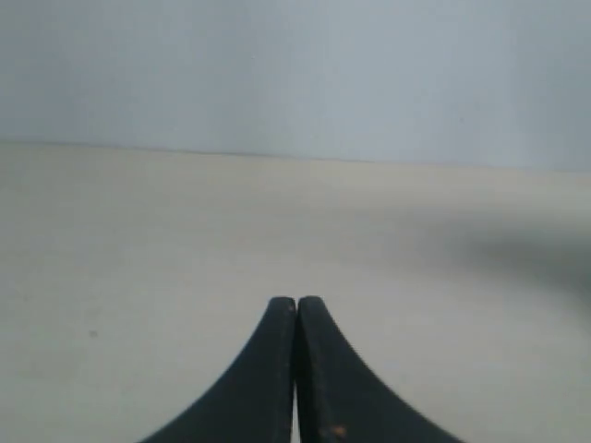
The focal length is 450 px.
Input: Distance of pixel [310, 185] from the lens?
Output: About 66.8 cm.
Input: what is distance of pixel [42, 245] to the camera
Output: About 58.5 cm.
Input: How far away from the viewer does pixel [399, 33] sit?
Output: About 59.9 cm.
Input: What's the distance to pixel [516, 312] from the camera position?
Output: About 46.6 cm.
Input: I'd like the distance from the camera to pixel [344, 383].
Output: About 7.7 cm.
